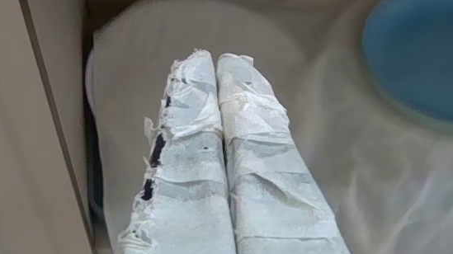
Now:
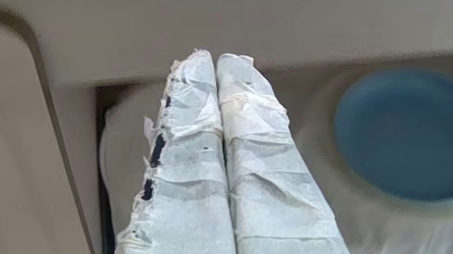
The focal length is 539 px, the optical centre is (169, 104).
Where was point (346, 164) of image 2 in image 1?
[378, 87]
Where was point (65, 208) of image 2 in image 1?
[27, 84]
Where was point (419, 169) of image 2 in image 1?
out of view
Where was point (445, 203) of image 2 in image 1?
out of view
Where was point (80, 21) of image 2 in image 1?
out of view
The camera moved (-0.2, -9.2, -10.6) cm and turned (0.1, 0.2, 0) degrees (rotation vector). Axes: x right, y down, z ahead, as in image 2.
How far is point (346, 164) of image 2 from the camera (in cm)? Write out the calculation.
Same point in image 1: (378, 87)
Lens distortion: small
With the camera's turn undone = (378, 87) rotated by (-0.1, -0.2, 0) degrees = (376, 88)
Disparity in y = 88 - 164 = -76 px
Pixels from centre = 88 - 104 = -16 px
Depth = (focal length · move down - pixels from centre · move ahead) / disparity = (539 · (-9.2) - (-16) · (-10.6)) / (-76) = (-4958.8 - 169.6) / (-76) = -5128.4 / (-76) = 67.5 cm
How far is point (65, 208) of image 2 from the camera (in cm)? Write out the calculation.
Same point in image 1: (27, 84)
Lens distortion: small
With the camera's turn undone = (27, 84) rotated by (-0.1, -0.2, 0) degrees = (25, 85)
Disparity in y = 85 - 208 = -123 px
Pixels from centre = 85 - 104 = -19 px
Depth = (focal length · move down - pixels from centre · move ahead) / disparity = (539 · (-9.2) - (-19) · (-10.6)) / (-123) = (-4958.8 - 201.4) / (-123) = -5160.2 / (-123) = 42.0 cm
